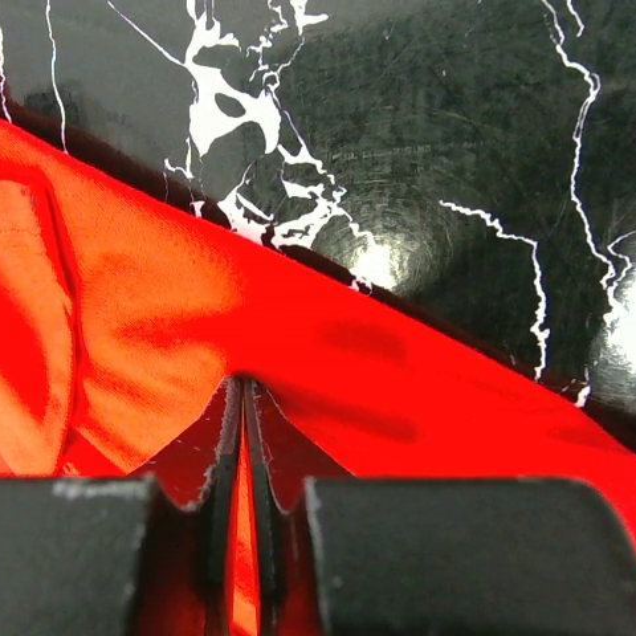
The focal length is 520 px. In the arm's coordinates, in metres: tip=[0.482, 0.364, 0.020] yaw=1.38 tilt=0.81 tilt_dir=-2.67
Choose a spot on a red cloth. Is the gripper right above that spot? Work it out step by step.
Red cloth: at (23, 308)
Spot straight below the gripper: (247, 388)
Error right in the image ≈ -0.083 m
Error up in the image ≈ 0.017 m
Image right, in the arm's axes = (cos(yaw), sin(yaw)) = (cos(1.38), sin(1.38)) = (0.190, 0.982)
Image up, in the arm's axes = (-sin(yaw), cos(yaw)) = (-0.982, 0.190)
Move = error right × image right + error up × image up = -0.083 × (0.190, 0.982) + 0.017 × (-0.982, 0.190) = (-0.032, -0.078) m
Goal = tip + move = (0.482, 0.364) + (-0.032, -0.078) = (0.450, 0.286) m
Distance to move = √((-0.032)² + (-0.078)²) = 0.084 m
Lined up (within 0.02 m)? 0.084 ≥ 0.02, so no
